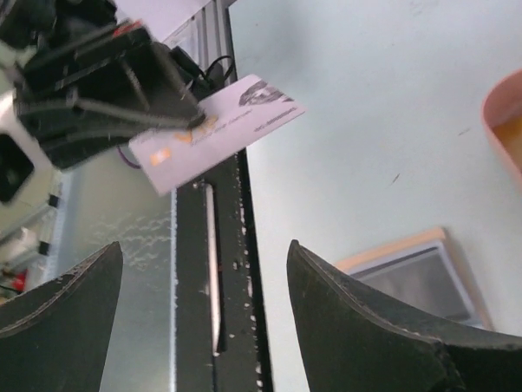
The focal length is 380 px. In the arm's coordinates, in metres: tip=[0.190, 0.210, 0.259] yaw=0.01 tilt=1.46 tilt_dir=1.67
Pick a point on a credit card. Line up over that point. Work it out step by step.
Credit card: at (218, 130)
Spot straight below the gripper: (394, 344)
Error right in the picture ≈ -0.001 m
Error up in the picture ≈ 0.074 m
Picture right, in the arm's axes = (cos(yaw), sin(yaw)) = (cos(0.01), sin(0.01)) = (1.000, 0.010)
Picture up, in the arm's axes = (-sin(yaw), cos(yaw)) = (-0.010, 1.000)
Move = error right × picture right + error up × picture up = -0.001 × (1.000, 0.010) + 0.074 × (-0.010, 1.000) = (-0.002, 0.074) m
Target = tip + move = (0.190, 0.210) + (-0.002, 0.074) = (0.188, 0.284) m
Distance to move = √((-0.002)² + 0.074²) = 0.074 m
Lined up before the move (within 0.02 m)? 0.074 ≥ 0.02, so no
